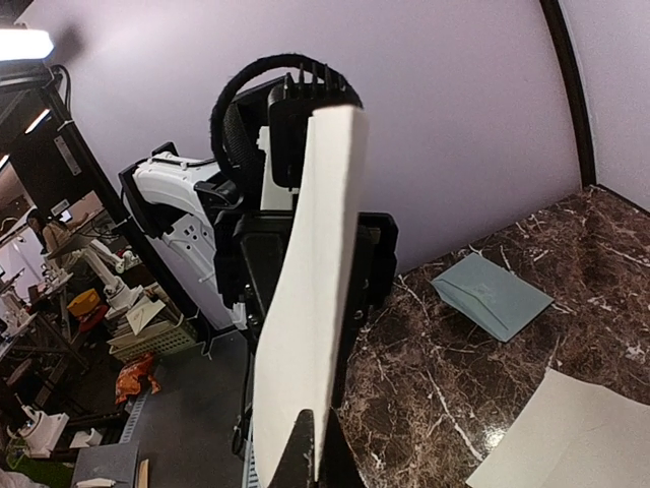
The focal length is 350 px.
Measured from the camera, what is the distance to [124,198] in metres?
0.670

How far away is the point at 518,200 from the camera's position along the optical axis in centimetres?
68.3

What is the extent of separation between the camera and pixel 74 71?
21.18 inches

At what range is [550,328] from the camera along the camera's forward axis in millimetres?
419

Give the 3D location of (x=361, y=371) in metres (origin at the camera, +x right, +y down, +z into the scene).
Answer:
(0.075, 0.207, 0.541)

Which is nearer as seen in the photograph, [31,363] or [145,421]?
[145,421]

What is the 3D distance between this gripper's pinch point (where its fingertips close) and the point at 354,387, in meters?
0.463

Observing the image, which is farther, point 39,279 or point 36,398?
point 39,279

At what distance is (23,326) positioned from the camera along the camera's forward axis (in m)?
2.124

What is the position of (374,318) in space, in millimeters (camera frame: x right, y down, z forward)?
(110, 138, 636)

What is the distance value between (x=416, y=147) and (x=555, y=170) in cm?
35.1

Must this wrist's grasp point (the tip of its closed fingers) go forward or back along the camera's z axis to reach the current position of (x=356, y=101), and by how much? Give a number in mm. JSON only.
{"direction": "forward", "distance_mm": 38}

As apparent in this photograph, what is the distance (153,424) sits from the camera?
63.0 cm

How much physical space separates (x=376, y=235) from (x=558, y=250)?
0.531 metres

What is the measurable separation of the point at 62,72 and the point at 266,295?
0.741m

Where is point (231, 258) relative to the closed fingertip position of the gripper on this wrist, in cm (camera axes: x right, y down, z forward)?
(-4.9, -4.4, 10.4)

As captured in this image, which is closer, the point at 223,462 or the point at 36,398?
the point at 223,462

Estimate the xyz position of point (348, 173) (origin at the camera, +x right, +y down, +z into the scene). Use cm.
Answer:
(0.7, -1.4, 6.9)

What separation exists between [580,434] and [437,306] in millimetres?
336

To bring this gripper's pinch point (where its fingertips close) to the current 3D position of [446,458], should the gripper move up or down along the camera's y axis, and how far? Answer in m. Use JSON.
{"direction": "down", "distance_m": 0.208}

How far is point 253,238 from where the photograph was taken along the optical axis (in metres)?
0.168

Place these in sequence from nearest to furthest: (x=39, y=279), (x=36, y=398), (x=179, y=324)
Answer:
(x=179, y=324), (x=36, y=398), (x=39, y=279)

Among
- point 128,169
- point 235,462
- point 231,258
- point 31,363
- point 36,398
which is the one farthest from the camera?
point 36,398

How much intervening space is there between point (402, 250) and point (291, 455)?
684 millimetres

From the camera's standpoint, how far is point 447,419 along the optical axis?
0.396 metres

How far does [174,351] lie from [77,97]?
65.7 cm

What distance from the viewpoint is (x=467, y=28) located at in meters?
0.530
